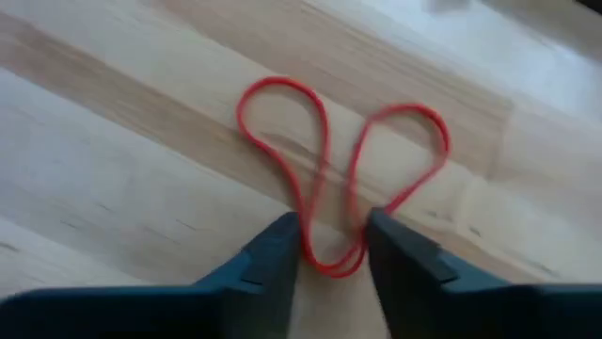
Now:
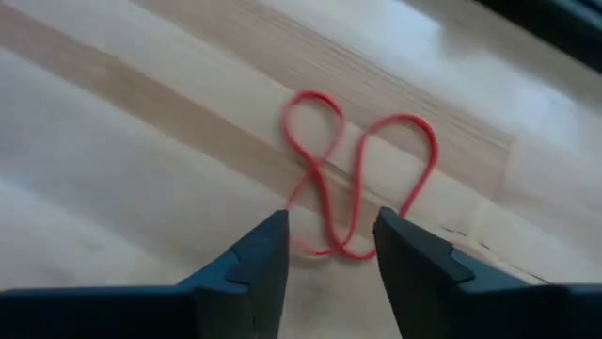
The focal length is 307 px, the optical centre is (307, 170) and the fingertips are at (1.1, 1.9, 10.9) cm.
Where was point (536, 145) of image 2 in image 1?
[537, 112]
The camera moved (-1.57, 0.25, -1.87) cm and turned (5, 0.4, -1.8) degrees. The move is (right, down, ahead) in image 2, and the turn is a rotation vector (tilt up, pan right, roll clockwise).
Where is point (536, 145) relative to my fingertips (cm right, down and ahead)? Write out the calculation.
In image 1: (537, 112)
Lens distortion: small
With the camera's turn undone = (537, 112) rotated by (-5, -0.4, 1.8) degrees = (532, 147)
Parallax in x = 532 - 536 = -4 px, too small to triangulate
Estimated depth ≈ 15.5 cm
Right of the camera = (x - centre x) · depth / focal length = (536 - 307) · 15.5 / 307 = 11.6 cm
Down from the camera = (y - centre y) · depth / focal length = (145 - 170) · 15.5 / 307 = -1.3 cm
From the fingertips = (right, down, depth) - fingertips = (11.6, -1.3, 15.5) - (1.1, 1.9, 10.9) = (10.5, -3.2, 4.6) cm
Is that point where the fingertips would close? no
